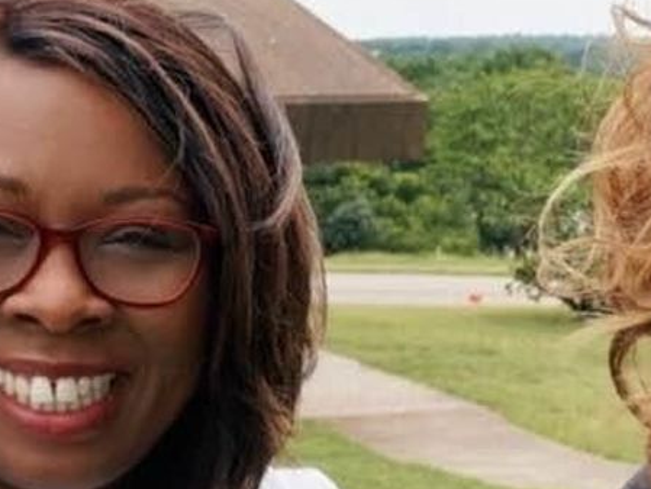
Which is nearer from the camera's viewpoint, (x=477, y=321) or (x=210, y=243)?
(x=210, y=243)

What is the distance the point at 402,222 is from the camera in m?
42.1

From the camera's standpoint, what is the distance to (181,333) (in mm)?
2202

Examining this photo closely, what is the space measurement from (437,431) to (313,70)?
293 cm

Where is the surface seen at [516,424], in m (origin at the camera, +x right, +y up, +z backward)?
(1.40, -1.32, -16.20)

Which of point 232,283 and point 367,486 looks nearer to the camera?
point 232,283

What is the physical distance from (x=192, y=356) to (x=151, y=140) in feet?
0.76

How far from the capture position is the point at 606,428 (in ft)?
51.7

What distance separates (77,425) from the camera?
2158mm

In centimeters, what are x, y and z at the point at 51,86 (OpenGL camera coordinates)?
(-26, 15, -213)

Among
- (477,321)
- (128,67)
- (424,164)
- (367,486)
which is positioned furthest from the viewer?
(424,164)

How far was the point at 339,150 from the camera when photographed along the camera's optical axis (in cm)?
1447

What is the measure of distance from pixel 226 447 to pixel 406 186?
39720mm

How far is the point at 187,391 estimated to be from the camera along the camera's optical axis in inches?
89.4

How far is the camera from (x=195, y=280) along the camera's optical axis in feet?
7.20

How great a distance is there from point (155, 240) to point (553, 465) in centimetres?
1239

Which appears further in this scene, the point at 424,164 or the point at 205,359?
the point at 424,164

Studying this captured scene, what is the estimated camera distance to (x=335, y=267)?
120 ft

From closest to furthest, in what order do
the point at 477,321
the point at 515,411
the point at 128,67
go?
the point at 128,67, the point at 515,411, the point at 477,321

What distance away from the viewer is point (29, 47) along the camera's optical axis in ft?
7.09

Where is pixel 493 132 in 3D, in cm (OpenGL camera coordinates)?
(268, 179, -3532)

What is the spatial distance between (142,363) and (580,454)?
12829mm

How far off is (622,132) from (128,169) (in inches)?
23.9
